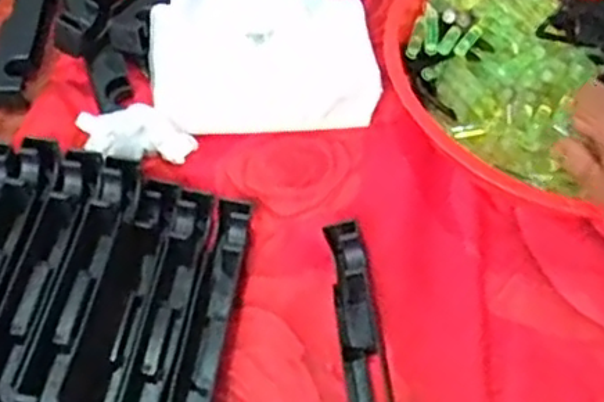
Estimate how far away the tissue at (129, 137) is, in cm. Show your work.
Edge pixels: (78, 128), (194, 137)
Actual size ≈ 8.3 cm
Size in the image = √((194 − 78)² + (137 − 128)²) = 116 px
Focal length ≈ 780 px
Distance = focal length × actual size / size in the image = 780 × 8.3 / 116 = 55.8 cm
